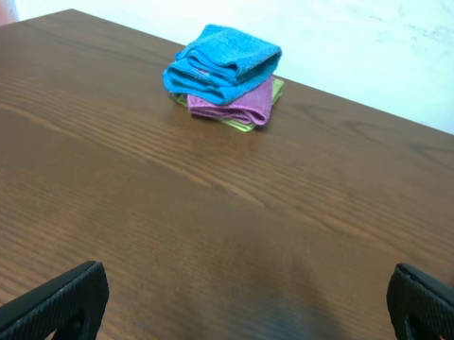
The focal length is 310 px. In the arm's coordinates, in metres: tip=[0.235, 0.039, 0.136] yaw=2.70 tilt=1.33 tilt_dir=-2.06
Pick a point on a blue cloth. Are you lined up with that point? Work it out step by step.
Blue cloth: at (227, 61)
Going straight down, the gripper lands: below the image
Gap right in the image: about -0.011 m
Gap up in the image: about 0.330 m
Image right, in the arm's axes = (cos(yaw), sin(yaw)) = (cos(2.70), sin(2.70)) = (-0.904, 0.427)
Image up, in the arm's axes = (-sin(yaw), cos(yaw)) = (-0.427, -0.904)
Move = gap right * image right + gap up * image up = -0.011 * (-0.904, 0.427) + 0.330 * (-0.427, -0.904) = (-0.131, -0.303) m
Target = tip + move = (0.235, 0.039) + (-0.131, -0.303) = (0.104, -0.264) m
Length of the move = sqrt((-0.131)^2 + (-0.303)^2) = 0.330 m
Lined up (within 0.02 m)? 0.330 >= 0.02, so no
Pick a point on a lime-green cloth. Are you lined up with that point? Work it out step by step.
Lime-green cloth: at (246, 127)
Going straight down, the gripper lands: below the image
Gap right in the image: about 0.031 m
Gap up in the image: about 0.310 m
Image right, in the arm's axes = (cos(yaw), sin(yaw)) = (cos(2.70), sin(2.70)) = (-0.904, 0.427)
Image up, in the arm's axes = (-sin(yaw), cos(yaw)) = (-0.427, -0.904)
Move = gap right * image right + gap up * image up = 0.031 * (-0.904, 0.427) + 0.310 * (-0.427, -0.904) = (-0.160, -0.267) m
Target = tip + move = (0.235, 0.039) + (-0.160, -0.267) = (0.075, -0.228) m
Length of the move = sqrt((-0.160)^2 + (-0.267)^2) = 0.311 m
Lined up (within 0.02 m)? 0.311 >= 0.02, so no
